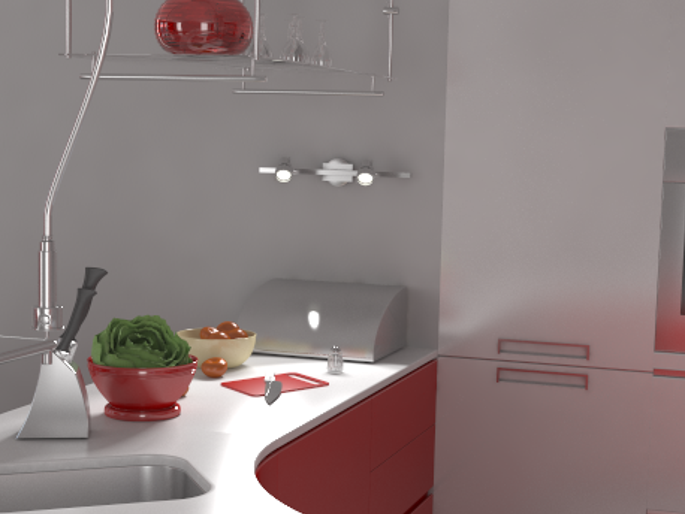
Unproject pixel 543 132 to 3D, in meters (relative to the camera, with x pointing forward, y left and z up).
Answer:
(3.59, -0.55, 0.34)

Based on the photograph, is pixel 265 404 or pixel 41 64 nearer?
pixel 265 404

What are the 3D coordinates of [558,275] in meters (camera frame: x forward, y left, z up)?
(3.60, -0.59, -0.05)

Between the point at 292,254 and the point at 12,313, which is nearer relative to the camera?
the point at 292,254

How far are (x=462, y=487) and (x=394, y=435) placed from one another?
476mm

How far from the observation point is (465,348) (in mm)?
3705

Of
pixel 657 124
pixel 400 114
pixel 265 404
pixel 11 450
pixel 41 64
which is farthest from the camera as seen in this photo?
pixel 41 64

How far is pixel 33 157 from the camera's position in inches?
162

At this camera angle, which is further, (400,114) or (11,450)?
(400,114)

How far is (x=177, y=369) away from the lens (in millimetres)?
2710

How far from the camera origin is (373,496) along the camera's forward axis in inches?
127

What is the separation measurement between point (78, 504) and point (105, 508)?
34cm

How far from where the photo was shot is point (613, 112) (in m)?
3.52

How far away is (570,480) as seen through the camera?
3.63 meters

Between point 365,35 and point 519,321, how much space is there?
91 centimetres

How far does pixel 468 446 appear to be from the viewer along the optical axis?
12.2 ft

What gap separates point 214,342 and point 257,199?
0.71 m

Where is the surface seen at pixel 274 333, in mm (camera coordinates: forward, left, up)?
(3565, 182, -207)

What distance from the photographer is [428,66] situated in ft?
12.1

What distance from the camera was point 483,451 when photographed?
371 cm

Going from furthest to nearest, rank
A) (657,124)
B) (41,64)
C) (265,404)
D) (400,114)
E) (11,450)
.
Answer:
(41,64) > (400,114) > (657,124) > (265,404) > (11,450)

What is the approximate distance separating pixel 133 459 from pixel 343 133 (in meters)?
1.56

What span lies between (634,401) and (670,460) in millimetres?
186
